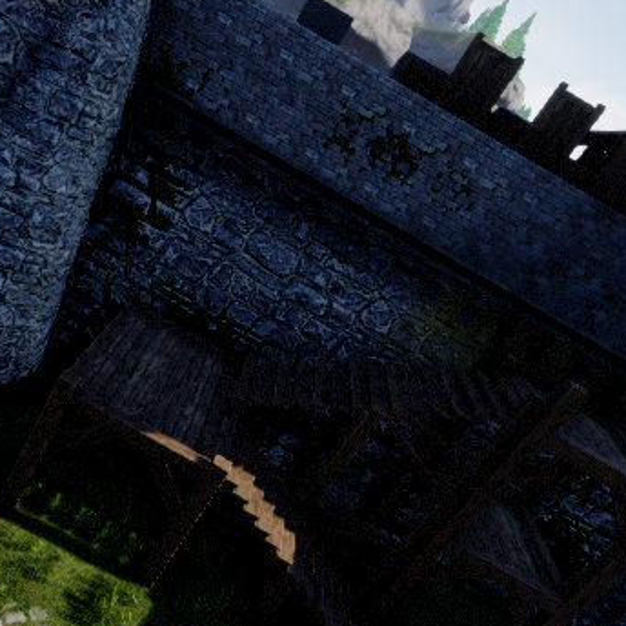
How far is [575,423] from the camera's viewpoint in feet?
44.0

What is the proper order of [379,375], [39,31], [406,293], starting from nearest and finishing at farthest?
[39,31] → [379,375] → [406,293]

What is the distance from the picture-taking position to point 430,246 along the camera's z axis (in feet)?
44.0

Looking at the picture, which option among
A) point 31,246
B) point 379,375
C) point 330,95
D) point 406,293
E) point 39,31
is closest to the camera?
point 39,31

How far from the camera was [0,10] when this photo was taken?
32.4 feet

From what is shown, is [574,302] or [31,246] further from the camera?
[574,302]

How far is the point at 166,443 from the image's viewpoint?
986 centimetres

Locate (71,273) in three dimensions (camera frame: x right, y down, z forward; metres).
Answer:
(-6.31, -1.04, 14.40)

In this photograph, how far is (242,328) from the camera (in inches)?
586

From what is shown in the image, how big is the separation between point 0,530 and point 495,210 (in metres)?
11.8

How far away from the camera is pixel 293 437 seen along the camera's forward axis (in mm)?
16068

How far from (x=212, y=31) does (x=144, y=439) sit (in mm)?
8367

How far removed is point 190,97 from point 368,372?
281 inches

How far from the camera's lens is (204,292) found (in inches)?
572

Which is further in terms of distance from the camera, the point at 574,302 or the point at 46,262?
the point at 574,302

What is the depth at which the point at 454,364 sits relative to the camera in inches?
596

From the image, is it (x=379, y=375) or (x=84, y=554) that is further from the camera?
(x=379, y=375)

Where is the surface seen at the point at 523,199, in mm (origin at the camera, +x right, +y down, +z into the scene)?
(4390, -2494, 13048)

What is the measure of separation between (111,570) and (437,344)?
8894mm

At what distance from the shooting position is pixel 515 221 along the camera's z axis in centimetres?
1323

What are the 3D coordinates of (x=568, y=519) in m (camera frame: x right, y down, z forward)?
(6.53, 5.32, 16.75)

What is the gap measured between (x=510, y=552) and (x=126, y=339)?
31.4 feet

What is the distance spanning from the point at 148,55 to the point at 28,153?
135 inches
